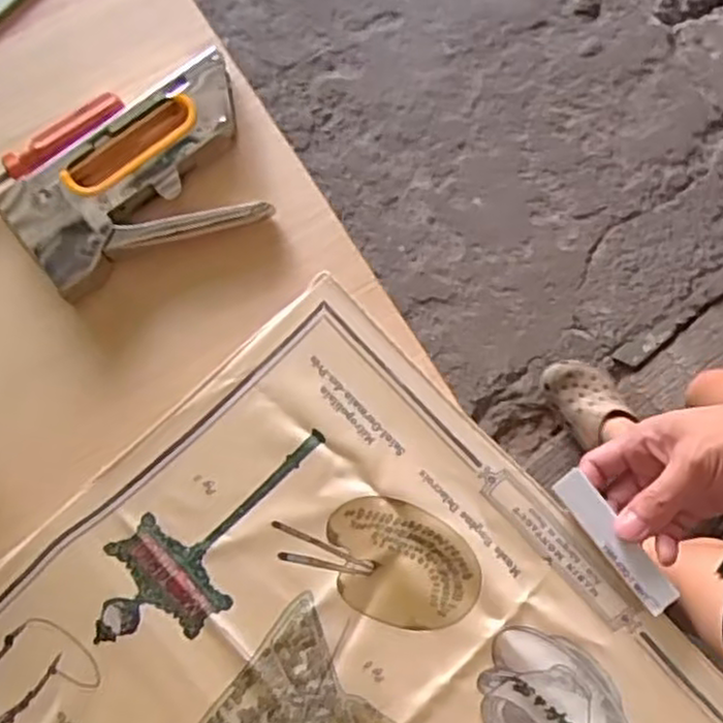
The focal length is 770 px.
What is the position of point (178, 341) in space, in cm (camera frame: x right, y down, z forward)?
(-11.6, -1.2, 49.4)

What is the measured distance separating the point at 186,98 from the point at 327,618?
338 mm

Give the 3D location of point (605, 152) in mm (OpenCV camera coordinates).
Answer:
(454, -388, 1411)

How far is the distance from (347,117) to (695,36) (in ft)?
2.31

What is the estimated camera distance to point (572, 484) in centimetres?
44.9

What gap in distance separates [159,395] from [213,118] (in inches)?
7.47

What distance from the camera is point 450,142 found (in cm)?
142.2

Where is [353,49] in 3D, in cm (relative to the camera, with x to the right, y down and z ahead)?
(-1.3, -58.2, 145.6)

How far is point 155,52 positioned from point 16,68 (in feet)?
0.31

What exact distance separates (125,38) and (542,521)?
0.44 meters

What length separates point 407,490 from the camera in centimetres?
46.1

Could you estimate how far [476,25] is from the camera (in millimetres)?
1466

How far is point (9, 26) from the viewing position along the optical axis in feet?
1.83

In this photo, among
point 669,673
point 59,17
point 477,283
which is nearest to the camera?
point 669,673

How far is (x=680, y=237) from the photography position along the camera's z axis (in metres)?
1.38

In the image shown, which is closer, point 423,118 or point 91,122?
point 91,122

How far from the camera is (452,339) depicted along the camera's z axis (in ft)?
4.33

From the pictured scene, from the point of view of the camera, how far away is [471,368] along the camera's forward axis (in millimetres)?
1310

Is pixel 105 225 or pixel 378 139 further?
pixel 378 139

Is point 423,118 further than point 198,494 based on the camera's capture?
Yes

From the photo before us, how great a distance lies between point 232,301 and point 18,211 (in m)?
0.14

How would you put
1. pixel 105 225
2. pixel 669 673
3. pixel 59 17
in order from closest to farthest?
pixel 669 673
pixel 105 225
pixel 59 17

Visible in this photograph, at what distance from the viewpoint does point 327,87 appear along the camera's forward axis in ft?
4.73
